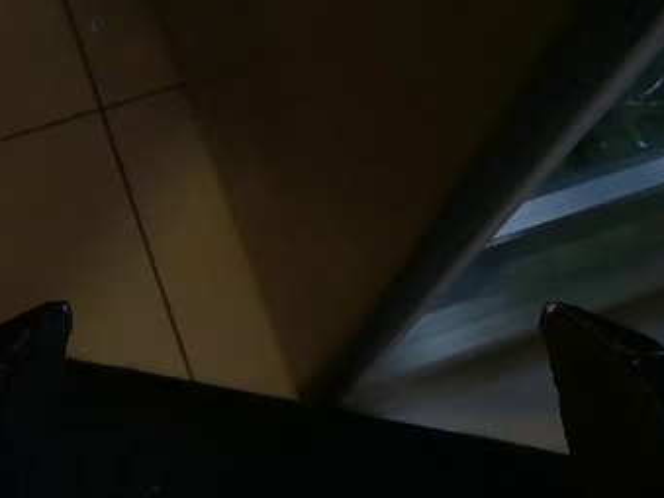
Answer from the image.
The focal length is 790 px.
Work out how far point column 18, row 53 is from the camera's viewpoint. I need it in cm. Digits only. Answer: 80.5
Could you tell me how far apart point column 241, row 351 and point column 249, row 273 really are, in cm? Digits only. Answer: 7.7
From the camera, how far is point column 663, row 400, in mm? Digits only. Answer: 82
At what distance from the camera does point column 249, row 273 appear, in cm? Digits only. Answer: 72.7
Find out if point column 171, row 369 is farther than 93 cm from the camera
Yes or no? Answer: no
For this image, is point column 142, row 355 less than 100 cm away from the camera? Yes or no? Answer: yes
